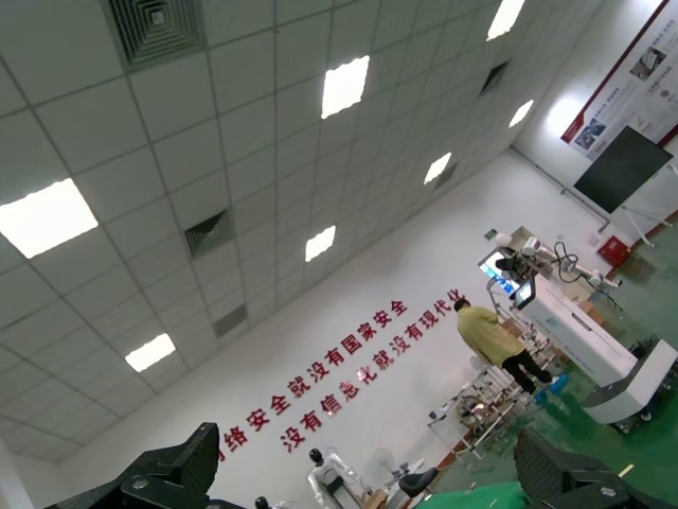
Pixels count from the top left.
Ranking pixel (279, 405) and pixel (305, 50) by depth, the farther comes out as pixel (279, 405).
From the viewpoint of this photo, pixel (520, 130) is 7.94m away.
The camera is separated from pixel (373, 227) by 6.74m.
